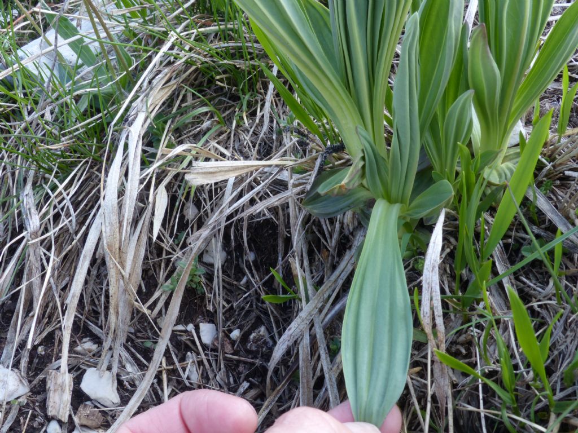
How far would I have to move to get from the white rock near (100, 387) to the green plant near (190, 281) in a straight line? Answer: About 6.9cm, straight-line.
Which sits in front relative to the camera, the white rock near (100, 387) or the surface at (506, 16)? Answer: The nearer one is the surface at (506, 16).
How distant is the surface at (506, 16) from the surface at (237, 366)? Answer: ~20.7cm
